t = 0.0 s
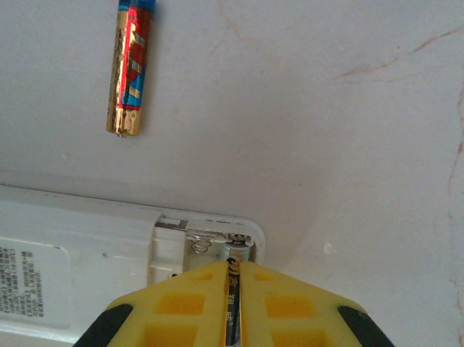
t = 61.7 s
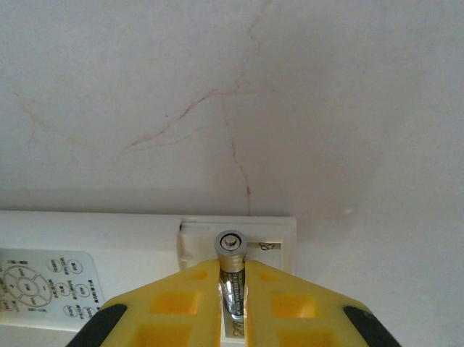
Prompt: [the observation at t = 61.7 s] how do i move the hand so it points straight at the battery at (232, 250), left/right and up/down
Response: 0.001 m left and 0.011 m up

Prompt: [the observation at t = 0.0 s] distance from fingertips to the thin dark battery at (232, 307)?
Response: About 0.011 m

